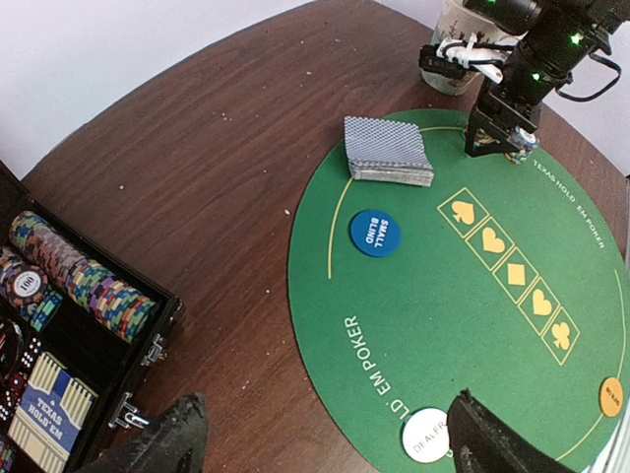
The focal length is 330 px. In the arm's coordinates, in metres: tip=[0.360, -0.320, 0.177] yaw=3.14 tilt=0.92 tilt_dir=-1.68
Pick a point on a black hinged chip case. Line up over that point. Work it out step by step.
Black hinged chip case: pixel (123, 371)
Going straight down, the gripper lands at: (301, 409)
Gap right in the picture ≈ -0.132 m
Gap up in the picture ≈ 0.014 m
Picture right, in the arm's axes = (cos(yaw), sin(yaw)) = (cos(3.14), sin(3.14)) = (-1.000, 0.002)
Picture up, in the arm's axes = (-sin(yaw), cos(yaw)) = (-0.002, -1.000)
Move = gap right * picture right + gap up * picture up = -0.132 * (-1.000, 0.002) + 0.014 * (-0.002, -1.000) = (0.132, -0.014) m
New position = tip + move = (0.360, -0.320) + (0.132, -0.014) = (0.492, -0.334) m
Length of the move = sqrt(0.132^2 + (-0.014)^2) = 0.133 m
Lined up to begin with (within 0.02 m)? 0.133 >= 0.02, so no
